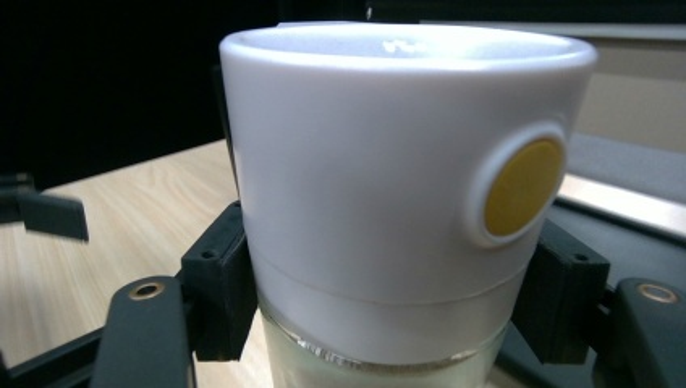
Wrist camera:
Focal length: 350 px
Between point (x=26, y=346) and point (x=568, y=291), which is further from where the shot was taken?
point (x=26, y=346)

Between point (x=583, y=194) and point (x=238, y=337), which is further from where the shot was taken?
point (x=583, y=194)

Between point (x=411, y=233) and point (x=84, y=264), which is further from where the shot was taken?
point (x=84, y=264)

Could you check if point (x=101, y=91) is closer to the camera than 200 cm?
yes

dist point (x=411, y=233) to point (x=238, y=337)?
about 5.0 cm

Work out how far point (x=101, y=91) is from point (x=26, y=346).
about 104.4 cm

